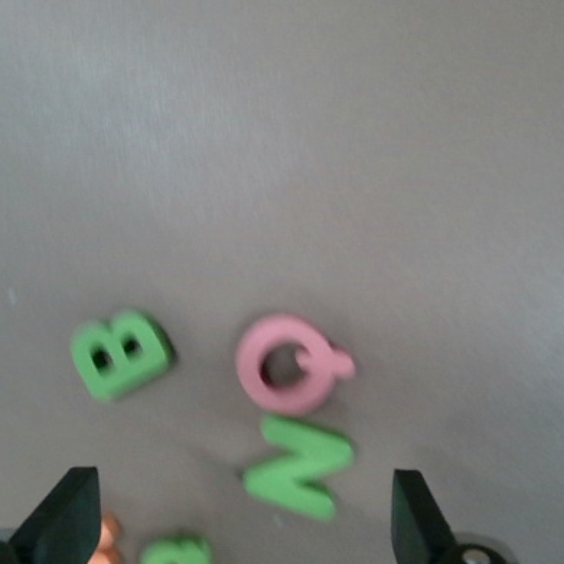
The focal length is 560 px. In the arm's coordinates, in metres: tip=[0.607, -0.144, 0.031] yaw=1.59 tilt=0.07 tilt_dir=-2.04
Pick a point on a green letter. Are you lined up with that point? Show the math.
Green letter: pixel (283, 482)
Going straight down, the gripper lands at: (256, 466)
Gap right in the image: about 0.009 m
Gap up in the image: about -0.005 m
Image right, in the arm's axes = (cos(yaw), sin(yaw)) = (cos(1.59), sin(1.59)) = (-0.019, 1.000)
Image up, in the arm's axes = (-sin(yaw), cos(yaw)) = (-1.000, -0.019)
Move = gap right * image right + gap up * image up = 0.009 * (-0.019, 1.000) + (-0.005) * (-1.000, -0.019) = (0.005, 0.009) m
Target = tip + move = (0.607, -0.144) + (0.005, 0.009) = (0.612, -0.135) m
Distance to move = sqrt(0.005^2 + 0.009^2) = 0.010 m
Lined up (within 0.02 m)? 0.010 < 0.02, so yes
